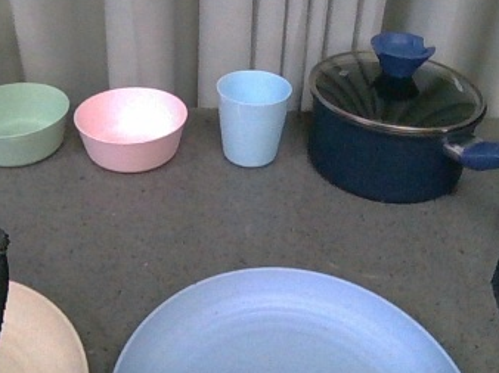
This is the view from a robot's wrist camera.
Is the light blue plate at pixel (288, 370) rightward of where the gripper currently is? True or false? True.
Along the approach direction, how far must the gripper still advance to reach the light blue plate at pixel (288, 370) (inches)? 7.3 inches.
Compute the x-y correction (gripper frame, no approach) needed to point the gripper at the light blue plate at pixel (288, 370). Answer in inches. Right 2.1 inches, down 10.8 inches.
